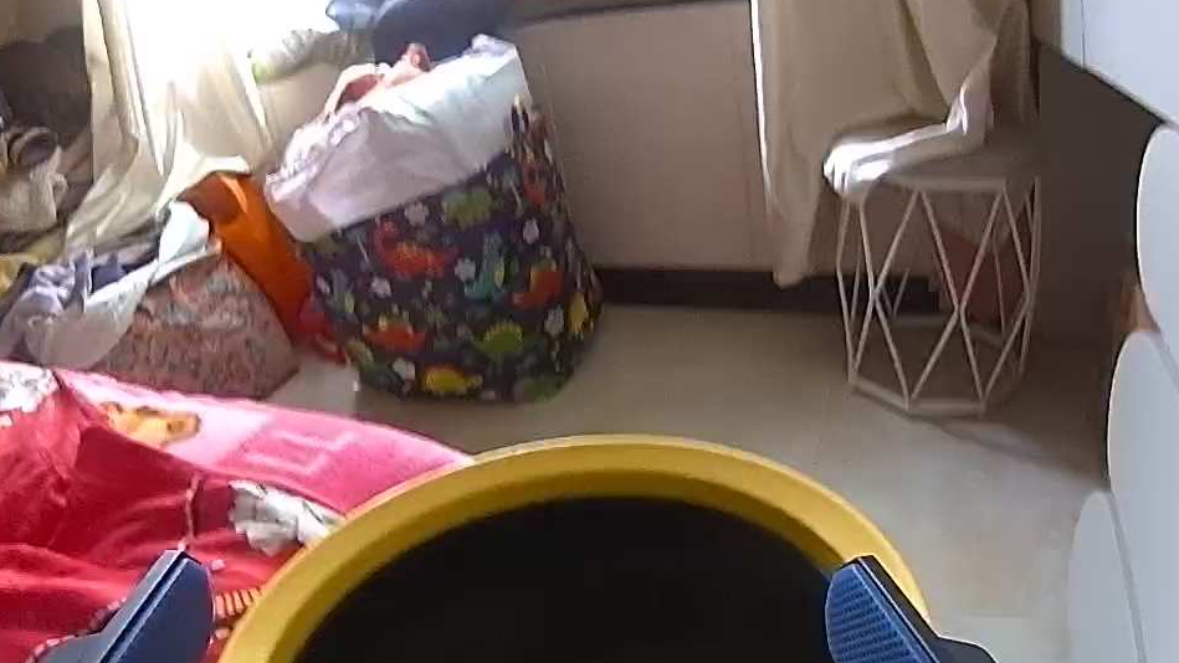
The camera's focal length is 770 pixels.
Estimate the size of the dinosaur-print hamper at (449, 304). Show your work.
Physical span ≈ 49.9 cm
Opposite edges: (355, 368), (570, 225)
Span in pixels = √((570 − 355)² + (368 − 225)²) = 258 px
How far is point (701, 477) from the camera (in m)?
0.337
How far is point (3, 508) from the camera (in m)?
0.424
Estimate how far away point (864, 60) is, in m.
1.075
